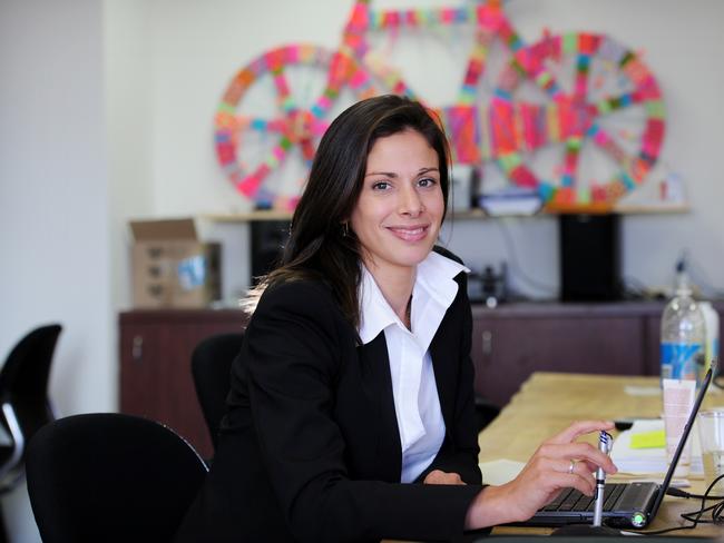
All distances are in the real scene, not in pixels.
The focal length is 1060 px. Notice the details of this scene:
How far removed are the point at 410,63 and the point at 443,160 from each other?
10.1 feet

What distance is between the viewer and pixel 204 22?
5.11m

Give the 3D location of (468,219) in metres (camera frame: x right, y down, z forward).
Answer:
(0.50, -0.24, 4.95)

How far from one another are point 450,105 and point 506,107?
0.26 m

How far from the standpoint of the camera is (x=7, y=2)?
475cm

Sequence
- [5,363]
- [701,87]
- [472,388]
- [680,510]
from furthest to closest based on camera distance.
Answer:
[701,87] → [5,363] → [472,388] → [680,510]

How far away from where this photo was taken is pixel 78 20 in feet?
15.3

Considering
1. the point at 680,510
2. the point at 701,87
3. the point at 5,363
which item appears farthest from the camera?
the point at 701,87

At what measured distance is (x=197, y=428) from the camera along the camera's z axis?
4562mm

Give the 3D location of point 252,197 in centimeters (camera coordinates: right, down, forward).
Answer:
(-52, -35, 502)

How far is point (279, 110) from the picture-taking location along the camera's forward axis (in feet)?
16.6

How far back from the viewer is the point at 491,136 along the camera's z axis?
16.0 feet

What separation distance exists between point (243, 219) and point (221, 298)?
421 mm

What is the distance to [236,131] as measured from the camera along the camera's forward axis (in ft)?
16.6

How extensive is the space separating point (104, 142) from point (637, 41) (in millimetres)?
2435

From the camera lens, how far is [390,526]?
144cm

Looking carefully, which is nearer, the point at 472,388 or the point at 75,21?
the point at 472,388

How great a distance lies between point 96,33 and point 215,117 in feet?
2.35

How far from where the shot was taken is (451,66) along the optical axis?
4934 mm

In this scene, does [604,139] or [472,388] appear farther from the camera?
[604,139]

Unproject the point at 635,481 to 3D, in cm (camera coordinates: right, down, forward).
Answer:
(47, 36, 182)

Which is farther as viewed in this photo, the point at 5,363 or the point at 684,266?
the point at 684,266

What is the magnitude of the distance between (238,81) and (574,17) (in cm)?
159
